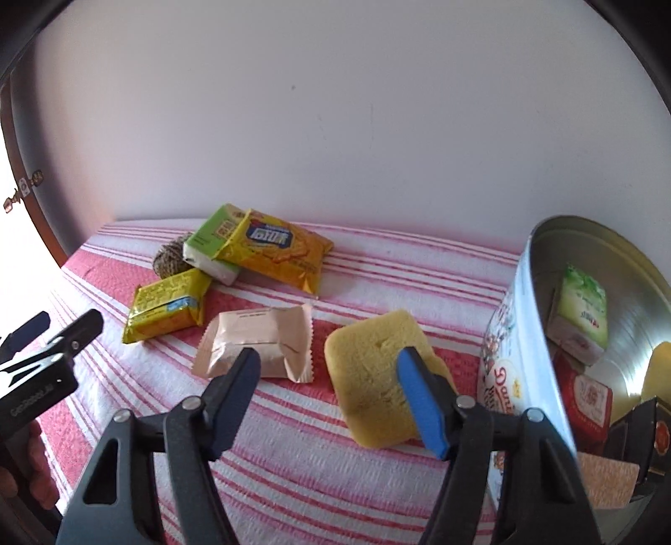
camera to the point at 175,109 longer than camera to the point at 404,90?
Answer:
Yes
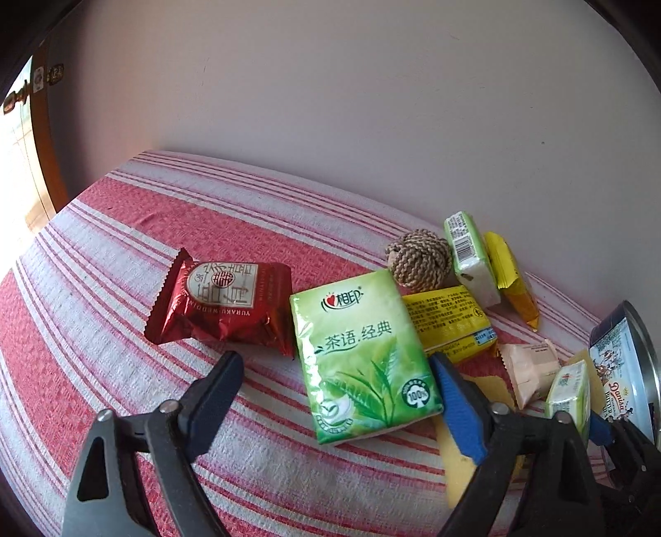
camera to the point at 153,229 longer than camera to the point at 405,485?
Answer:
Yes
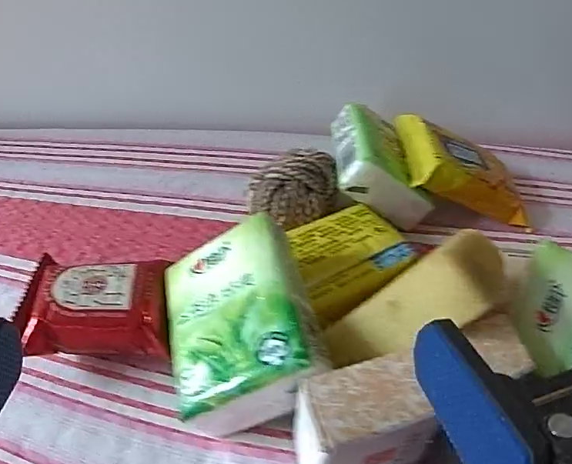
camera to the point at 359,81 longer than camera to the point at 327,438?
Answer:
Yes
